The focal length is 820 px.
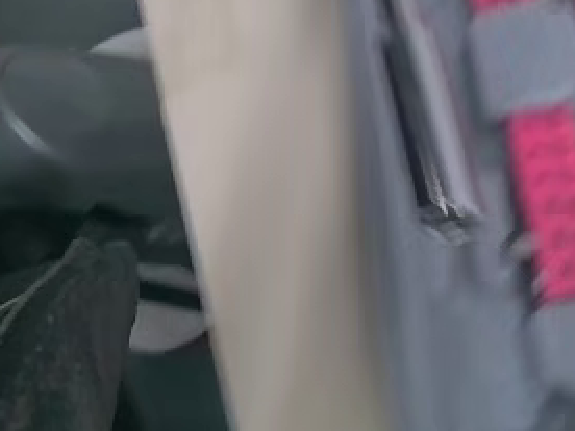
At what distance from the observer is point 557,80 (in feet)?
0.629

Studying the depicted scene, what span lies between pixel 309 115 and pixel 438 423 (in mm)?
104

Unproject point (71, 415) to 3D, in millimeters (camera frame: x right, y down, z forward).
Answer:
(-20, 19, 79)

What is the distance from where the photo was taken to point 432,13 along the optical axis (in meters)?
0.226

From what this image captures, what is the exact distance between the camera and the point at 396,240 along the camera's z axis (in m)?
0.191

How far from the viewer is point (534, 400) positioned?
184 millimetres

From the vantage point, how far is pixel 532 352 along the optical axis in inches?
7.13

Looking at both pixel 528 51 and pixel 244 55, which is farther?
pixel 244 55

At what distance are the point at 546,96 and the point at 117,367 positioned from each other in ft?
0.436

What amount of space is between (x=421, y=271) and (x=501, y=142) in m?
0.039

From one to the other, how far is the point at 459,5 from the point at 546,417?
0.365 feet

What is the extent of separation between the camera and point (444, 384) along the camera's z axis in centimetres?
18.3

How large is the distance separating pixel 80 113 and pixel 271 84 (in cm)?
20.0

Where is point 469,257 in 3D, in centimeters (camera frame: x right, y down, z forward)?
(4.3, 1.0, 19.3)

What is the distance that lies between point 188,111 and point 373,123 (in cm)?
7.4

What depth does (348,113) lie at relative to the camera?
24.0 cm

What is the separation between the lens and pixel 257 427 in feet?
0.706

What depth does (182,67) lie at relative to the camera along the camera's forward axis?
26.3 centimetres

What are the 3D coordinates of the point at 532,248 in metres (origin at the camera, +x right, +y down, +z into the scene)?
(0.055, 0.008, 0.182)

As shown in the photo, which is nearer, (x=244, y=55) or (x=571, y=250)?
(x=571, y=250)
